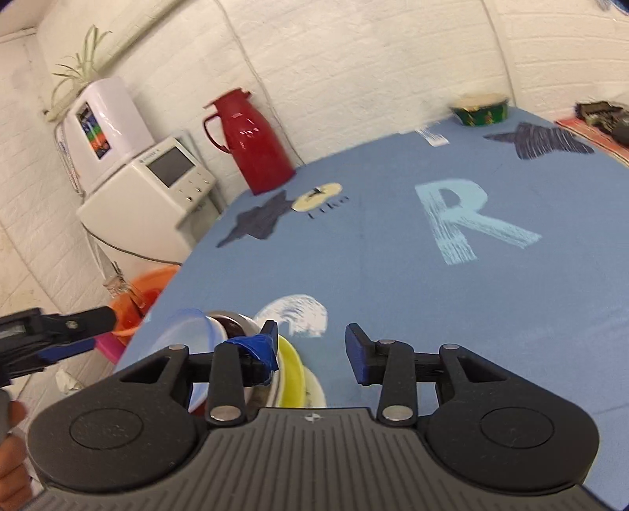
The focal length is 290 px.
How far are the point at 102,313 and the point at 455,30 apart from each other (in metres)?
0.90

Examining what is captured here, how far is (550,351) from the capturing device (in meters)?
0.16

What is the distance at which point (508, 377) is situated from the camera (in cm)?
6.3

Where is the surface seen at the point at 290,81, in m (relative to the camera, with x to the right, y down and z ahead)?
(-0.065, -0.480, 0.703)

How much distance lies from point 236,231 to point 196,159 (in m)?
0.41

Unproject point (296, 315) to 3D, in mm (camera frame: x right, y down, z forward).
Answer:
(-21, 66, 327)

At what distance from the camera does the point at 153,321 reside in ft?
1.53

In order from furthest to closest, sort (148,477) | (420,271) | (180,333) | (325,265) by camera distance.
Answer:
(325,265) → (420,271) → (180,333) → (148,477)

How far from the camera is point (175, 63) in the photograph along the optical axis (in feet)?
2.25

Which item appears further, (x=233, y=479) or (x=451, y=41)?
(x=451, y=41)

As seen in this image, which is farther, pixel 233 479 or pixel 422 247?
pixel 422 247

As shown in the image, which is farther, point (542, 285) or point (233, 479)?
point (542, 285)

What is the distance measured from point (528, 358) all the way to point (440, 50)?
759mm

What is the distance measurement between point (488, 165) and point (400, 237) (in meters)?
0.22

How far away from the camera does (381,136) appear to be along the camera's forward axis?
29.94 inches

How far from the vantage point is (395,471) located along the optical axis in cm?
4.0

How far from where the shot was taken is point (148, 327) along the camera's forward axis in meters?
0.46

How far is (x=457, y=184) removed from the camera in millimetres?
399

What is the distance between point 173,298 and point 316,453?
53.1 cm

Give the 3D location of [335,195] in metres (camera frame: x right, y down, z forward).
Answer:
(0.041, -0.116, 0.551)

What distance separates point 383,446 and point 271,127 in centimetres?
80.5

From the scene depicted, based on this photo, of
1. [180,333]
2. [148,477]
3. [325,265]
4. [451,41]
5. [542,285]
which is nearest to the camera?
[148,477]

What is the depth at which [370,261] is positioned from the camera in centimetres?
34.7
